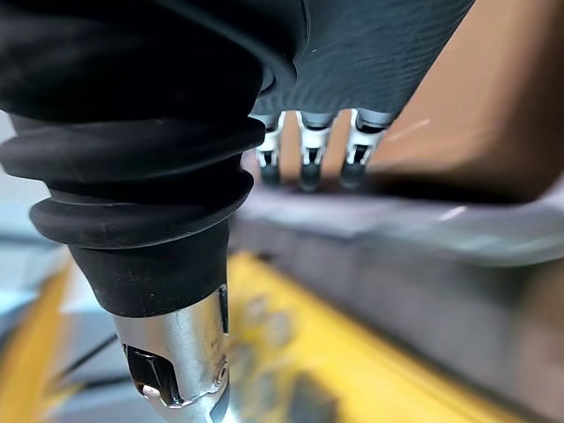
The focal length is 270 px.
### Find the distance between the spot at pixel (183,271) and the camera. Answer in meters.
0.063 meters.

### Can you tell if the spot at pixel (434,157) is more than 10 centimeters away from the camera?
Yes.

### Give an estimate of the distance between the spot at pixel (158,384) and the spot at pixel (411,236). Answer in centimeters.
13.2 centimeters.

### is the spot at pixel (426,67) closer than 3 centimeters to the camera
No.

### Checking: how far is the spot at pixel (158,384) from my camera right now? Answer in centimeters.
7.1 centimeters.

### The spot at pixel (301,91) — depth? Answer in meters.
0.078 meters.

